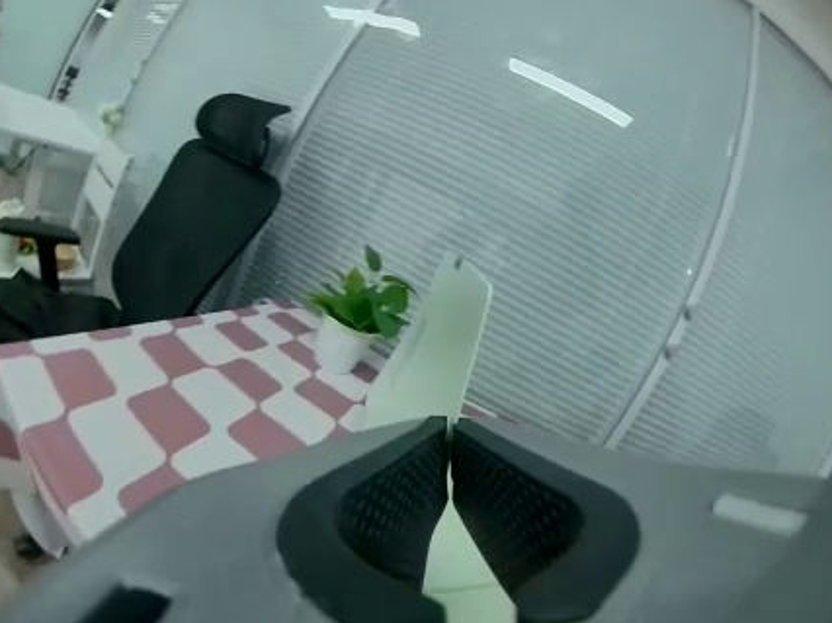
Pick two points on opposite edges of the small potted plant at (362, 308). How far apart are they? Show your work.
Physical size ≈ 18.8 cm
Edge pixels: (317, 347), (397, 278)
Size in the image = sqrt((397 - 317)^2 + (347 - 278)^2) = 106 px
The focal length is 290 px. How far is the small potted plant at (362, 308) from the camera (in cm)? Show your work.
Depth = focal length * physical size / size in the image = 290 * 18.8 / 106 = 51.4 cm
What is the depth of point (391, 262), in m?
0.698
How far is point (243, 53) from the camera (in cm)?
71.0
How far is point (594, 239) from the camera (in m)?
0.649
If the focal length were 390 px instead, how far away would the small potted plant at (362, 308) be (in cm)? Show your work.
Depth = focal length * physical size / size in the image = 390 * 18.8 / 106 = 69.2 cm
